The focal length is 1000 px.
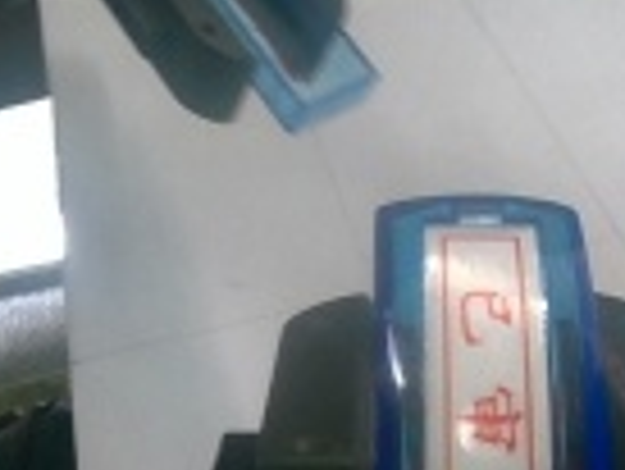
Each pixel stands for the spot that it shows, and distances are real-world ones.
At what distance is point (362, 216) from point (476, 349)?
29.1 cm

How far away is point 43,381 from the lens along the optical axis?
1244 mm

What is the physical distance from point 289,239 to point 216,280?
0.032 m

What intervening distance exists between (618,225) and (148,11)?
211 millimetres

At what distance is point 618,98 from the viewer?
0.415 meters

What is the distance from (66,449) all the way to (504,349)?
0.294 m

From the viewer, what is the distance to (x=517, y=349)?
0.285ft

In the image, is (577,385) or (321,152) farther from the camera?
(321,152)

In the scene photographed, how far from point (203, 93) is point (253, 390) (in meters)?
0.134

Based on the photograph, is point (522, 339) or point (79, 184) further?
point (79, 184)

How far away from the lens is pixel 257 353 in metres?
0.332

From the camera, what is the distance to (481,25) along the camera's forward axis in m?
0.465

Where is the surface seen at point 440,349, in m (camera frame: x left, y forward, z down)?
(-0.012, 0.087, 0.010)

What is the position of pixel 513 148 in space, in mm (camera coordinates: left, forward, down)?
(-81, 399, -34)

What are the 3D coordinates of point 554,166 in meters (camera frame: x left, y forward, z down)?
(-0.095, 0.387, -0.026)

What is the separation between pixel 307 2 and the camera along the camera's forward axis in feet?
0.728

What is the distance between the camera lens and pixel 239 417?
0.313 m

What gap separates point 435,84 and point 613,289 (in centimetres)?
13.9

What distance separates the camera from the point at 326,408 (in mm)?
83

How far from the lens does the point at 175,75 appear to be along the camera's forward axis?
0.215 m

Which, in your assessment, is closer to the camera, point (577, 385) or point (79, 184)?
point (577, 385)
